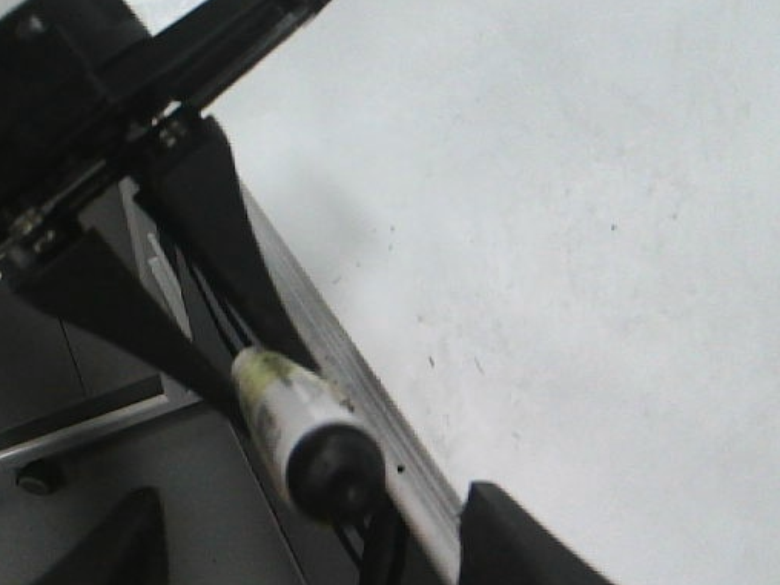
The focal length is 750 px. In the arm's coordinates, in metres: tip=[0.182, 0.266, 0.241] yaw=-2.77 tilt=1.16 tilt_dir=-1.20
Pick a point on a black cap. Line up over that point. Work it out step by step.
Black cap: at (329, 464)
Spot straight below the gripper: (325, 541)
Gap right in the image: about 0.001 m
Gap up in the image: about 0.008 m
Image right, in the arm's axes = (cos(yaw), sin(yaw)) = (cos(-2.77), sin(-2.77)) = (-0.932, -0.363)
Image up, in the arm's axes = (-sin(yaw), cos(yaw)) = (0.363, -0.932)
Move = gap right * image right + gap up * image up = 0.001 * (-0.932, -0.363) + 0.008 * (0.363, -0.932) = (0.002, -0.008) m
Goal = tip + move = (0.182, 0.266) + (0.002, -0.008) = (0.184, 0.258) m
Length of the move = sqrt(0.002^2 + (-0.008)^2) = 0.008 m
Lined up to begin with (within 0.02 m)? 0.008 < 0.02, so yes
